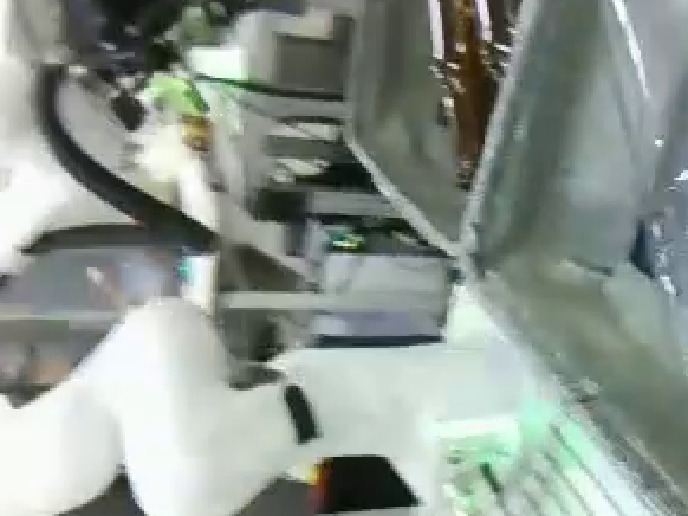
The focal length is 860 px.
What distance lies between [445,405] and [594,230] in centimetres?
40.7

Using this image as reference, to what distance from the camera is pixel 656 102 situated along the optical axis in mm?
439

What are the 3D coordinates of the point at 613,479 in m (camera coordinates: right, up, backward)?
(0.237, -0.193, -0.714)

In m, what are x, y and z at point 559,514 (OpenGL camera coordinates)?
(0.208, -0.247, -0.787)

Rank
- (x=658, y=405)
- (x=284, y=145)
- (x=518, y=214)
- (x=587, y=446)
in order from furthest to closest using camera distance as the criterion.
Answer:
(x=284, y=145)
(x=587, y=446)
(x=518, y=214)
(x=658, y=405)

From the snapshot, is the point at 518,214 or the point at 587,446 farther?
the point at 587,446

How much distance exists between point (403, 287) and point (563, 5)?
7.020 feet

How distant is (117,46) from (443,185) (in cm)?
27.3

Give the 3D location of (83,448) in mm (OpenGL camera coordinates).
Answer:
(-231, -162, -720)

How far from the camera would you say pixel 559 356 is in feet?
1.271

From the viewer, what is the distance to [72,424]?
72.3 cm

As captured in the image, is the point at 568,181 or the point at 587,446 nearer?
the point at 568,181

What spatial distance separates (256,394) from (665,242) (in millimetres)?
453

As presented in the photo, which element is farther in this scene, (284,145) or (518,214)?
(284,145)

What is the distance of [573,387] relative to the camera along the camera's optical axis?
1.192 ft

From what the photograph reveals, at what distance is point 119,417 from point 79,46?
339 millimetres

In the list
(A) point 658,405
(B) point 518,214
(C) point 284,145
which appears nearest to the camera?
(A) point 658,405

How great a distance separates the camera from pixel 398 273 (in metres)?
2.558

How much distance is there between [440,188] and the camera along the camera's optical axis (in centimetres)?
66.3

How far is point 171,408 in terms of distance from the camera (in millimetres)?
745

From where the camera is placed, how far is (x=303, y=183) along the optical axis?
2.407m

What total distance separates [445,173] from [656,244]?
276 mm

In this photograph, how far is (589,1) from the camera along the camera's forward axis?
43.2 centimetres
